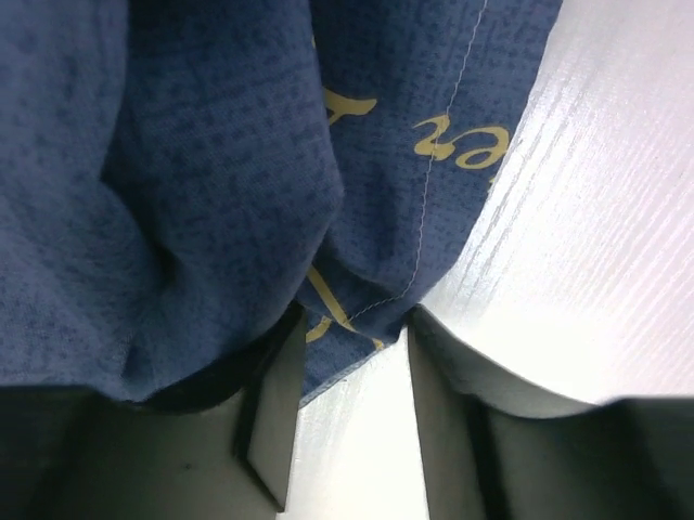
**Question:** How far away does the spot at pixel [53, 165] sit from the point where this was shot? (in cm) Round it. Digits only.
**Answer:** 7

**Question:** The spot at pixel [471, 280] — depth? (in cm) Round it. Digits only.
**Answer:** 14

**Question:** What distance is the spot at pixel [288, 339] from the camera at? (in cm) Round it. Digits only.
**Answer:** 11

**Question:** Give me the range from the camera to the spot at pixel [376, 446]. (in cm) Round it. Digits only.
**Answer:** 18

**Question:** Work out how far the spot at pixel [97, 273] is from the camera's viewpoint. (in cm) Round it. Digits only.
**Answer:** 9

